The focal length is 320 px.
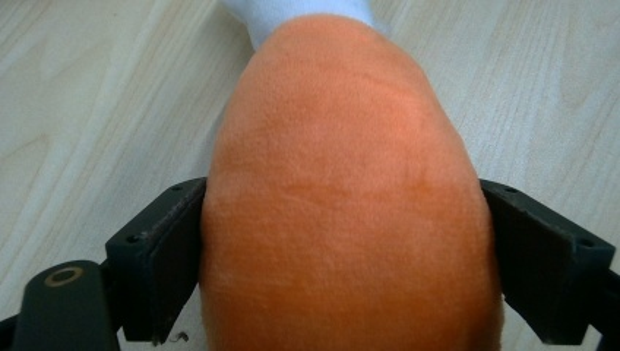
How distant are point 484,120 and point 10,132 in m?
0.175

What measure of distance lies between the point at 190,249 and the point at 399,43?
0.104 m

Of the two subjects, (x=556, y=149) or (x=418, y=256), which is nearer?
(x=418, y=256)

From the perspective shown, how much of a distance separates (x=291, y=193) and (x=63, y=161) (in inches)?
3.78

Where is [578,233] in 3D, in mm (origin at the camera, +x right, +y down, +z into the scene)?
(55, 12, 65)

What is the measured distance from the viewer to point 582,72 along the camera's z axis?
4.77 inches

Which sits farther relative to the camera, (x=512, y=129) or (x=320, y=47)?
(x=512, y=129)

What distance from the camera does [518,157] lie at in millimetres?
116

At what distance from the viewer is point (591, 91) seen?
0.120 metres

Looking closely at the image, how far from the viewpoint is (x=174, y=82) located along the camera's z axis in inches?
4.68

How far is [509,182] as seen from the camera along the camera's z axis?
0.115 m

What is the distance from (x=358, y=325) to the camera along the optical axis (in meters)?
0.064

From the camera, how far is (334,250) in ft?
0.218

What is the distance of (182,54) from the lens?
0.120 m

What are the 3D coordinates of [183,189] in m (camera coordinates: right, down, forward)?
(-0.034, 0.004, 0.084)

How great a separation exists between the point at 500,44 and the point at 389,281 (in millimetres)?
109

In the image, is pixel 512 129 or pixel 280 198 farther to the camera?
pixel 512 129

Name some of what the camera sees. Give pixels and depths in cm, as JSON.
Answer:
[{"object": "orange plush toy", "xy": [344, 196], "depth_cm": 6.9}]
